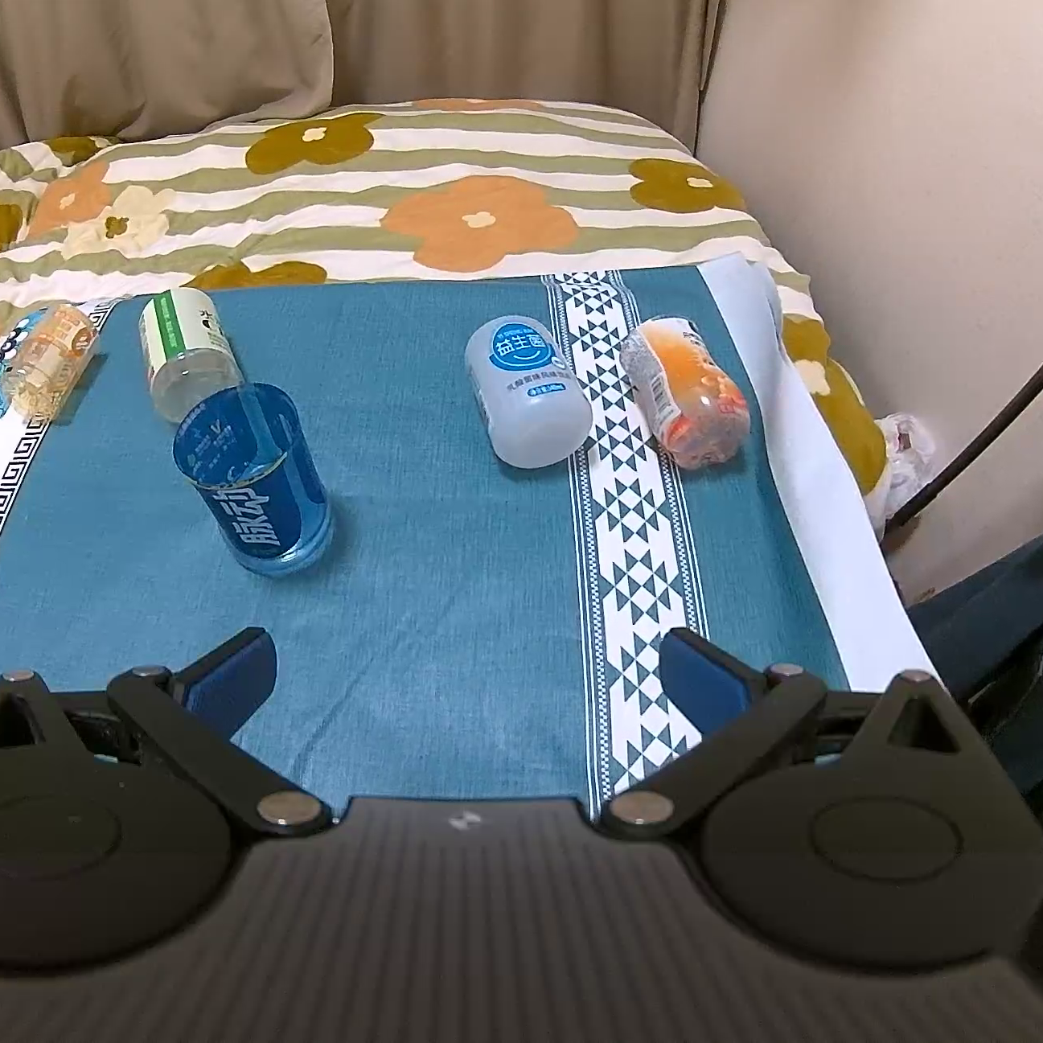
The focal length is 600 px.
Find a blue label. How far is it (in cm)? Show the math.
Pixel: (519, 347)
Edges: (490, 347), (551, 347)
Size in the image = 551 - 490 = 61 px
True size ≈ 3.5 cm
Distance from the camera = focal length · true size / size in the image = 600 · 3.5 / 61 = 34.4 cm
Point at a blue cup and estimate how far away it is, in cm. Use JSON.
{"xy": [237, 445], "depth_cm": 30.6}
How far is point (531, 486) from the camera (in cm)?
35.3
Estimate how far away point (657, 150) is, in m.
1.021
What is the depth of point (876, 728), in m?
0.063
